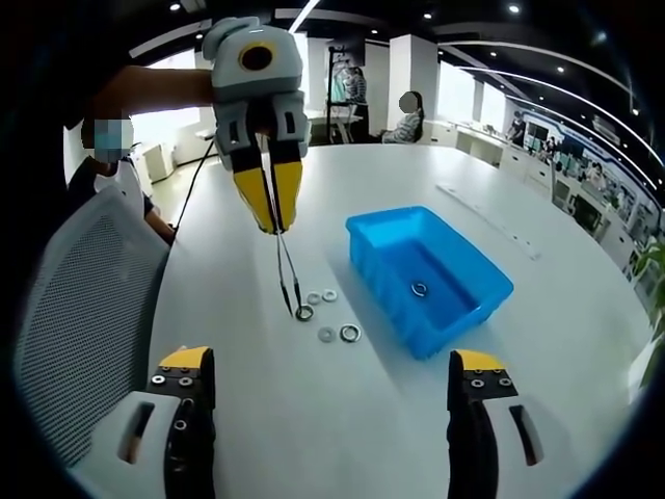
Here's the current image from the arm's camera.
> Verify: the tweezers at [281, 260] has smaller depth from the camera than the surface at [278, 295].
no
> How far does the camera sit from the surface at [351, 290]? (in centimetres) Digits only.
23.5
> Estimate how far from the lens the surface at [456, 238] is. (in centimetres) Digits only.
23.2
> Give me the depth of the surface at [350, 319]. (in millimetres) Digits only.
206
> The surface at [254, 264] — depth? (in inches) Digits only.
10.4
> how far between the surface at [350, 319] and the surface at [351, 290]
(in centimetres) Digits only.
3.8
